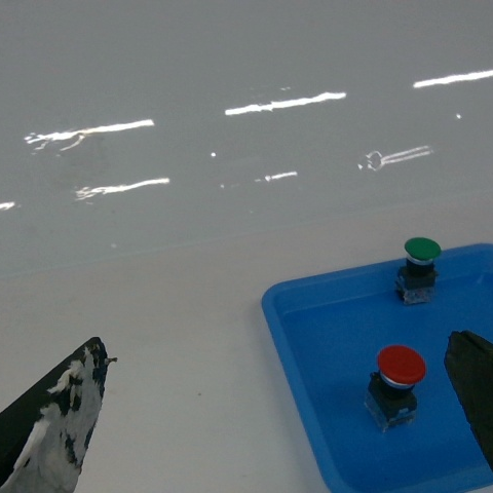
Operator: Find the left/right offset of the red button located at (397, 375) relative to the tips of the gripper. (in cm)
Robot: right: 11.3 cm
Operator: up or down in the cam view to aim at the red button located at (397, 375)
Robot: down
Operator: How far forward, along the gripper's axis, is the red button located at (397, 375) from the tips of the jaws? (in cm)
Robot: 15.9 cm
